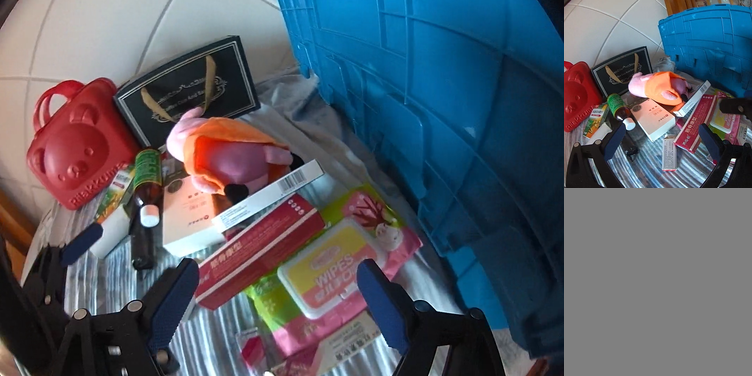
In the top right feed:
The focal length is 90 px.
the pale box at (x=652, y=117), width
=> A grasp on the pale box at (x=652, y=117) requires a jaw opening of about 7.5 centimeters.
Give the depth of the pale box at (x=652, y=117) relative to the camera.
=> The depth of the pale box at (x=652, y=117) is 21.4 centimeters.
